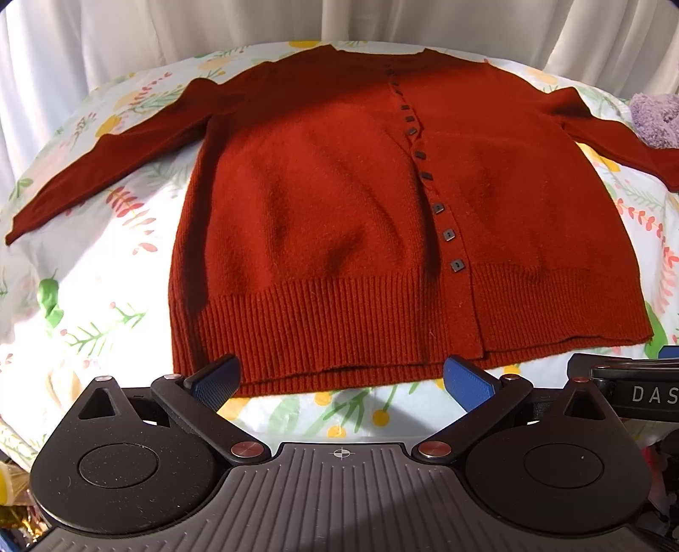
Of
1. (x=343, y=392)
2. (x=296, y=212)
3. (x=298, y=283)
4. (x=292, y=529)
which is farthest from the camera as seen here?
(x=296, y=212)

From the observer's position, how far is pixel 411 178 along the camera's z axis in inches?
9.71

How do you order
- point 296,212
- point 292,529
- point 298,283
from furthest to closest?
point 296,212 → point 298,283 → point 292,529

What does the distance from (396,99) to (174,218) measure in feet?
0.915

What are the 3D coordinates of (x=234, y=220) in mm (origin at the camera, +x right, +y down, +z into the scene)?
(-90, -48, 241)

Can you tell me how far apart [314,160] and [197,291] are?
153 mm

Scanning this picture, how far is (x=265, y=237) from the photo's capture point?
22.3 centimetres

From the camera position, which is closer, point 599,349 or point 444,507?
point 444,507

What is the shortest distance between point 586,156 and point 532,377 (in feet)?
1.008

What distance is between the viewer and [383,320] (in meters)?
0.196

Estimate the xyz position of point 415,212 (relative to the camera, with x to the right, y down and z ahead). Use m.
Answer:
(0.054, -0.050, 0.228)

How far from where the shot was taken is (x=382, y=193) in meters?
0.246

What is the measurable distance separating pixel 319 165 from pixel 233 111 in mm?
158

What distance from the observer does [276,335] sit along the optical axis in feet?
0.634

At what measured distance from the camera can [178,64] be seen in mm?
438

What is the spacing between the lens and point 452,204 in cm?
23.9

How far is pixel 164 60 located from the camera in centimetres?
45.0

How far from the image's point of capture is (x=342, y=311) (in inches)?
7.90

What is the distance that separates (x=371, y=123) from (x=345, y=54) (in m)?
0.217

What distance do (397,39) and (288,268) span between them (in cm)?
54.0

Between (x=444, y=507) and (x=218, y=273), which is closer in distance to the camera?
(x=444, y=507)

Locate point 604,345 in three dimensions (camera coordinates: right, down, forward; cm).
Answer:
(20.7, 5.2, 17.9)

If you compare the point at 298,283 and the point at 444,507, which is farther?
the point at 298,283
